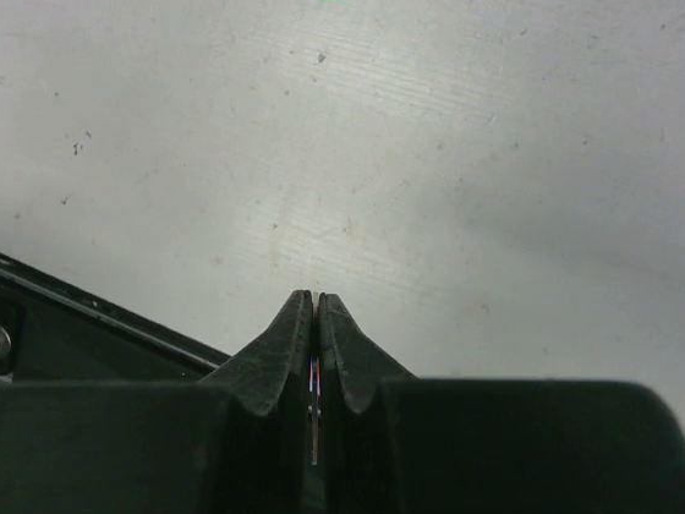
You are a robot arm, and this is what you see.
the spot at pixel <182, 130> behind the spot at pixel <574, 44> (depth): 6 cm.
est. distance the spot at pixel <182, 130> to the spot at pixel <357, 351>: 28 cm.
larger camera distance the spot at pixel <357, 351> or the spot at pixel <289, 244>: The spot at pixel <289, 244>.
